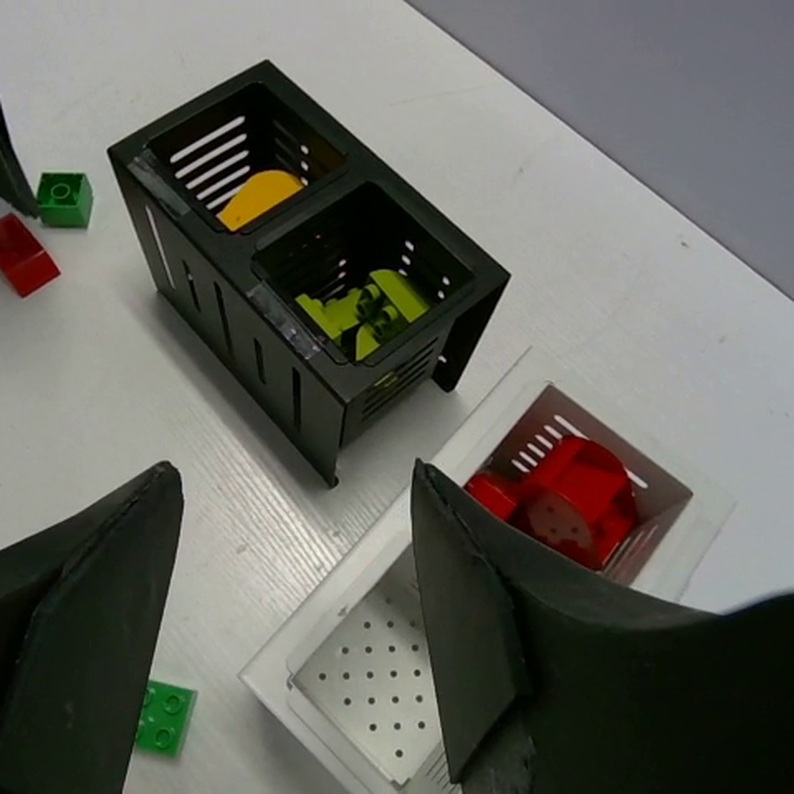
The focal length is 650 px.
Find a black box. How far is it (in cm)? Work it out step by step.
Position in the image: (358, 222)
Opposite edges: (181, 108), (421, 381)
Apparent size = √((421 - 181)² + (381 - 108)²) = 363 px
Physical size ≈ 19.9 cm
Depth = focal length × physical size / apparent size = 650 × 19.9 / 363 = 35.6 cm
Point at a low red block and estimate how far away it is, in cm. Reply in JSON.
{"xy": [27, 265], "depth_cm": 43.6}
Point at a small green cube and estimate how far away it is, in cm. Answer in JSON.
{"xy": [63, 194], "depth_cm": 46.4}
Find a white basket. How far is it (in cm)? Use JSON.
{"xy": [358, 703], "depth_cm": 32.6}
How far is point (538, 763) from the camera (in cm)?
7.0
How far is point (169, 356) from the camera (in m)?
0.430
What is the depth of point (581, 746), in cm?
6.0
